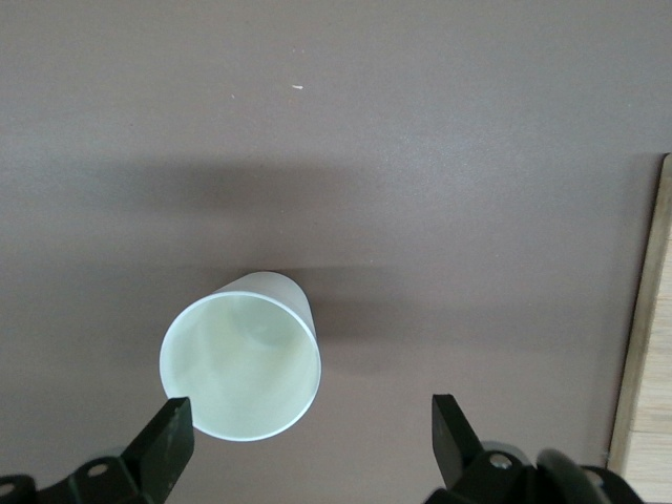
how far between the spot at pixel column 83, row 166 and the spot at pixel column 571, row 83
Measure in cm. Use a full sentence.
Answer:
The spot at pixel column 571, row 83 lies at a distance from the spot at pixel column 83, row 166 of about 30.1 cm.
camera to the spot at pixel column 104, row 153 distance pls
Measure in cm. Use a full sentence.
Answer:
The distance between the lens and the spot at pixel column 104, row 153 is 24.9 cm.
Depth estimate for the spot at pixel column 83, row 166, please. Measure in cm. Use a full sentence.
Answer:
The distance from the camera to the spot at pixel column 83, row 166 is 25.0 cm.
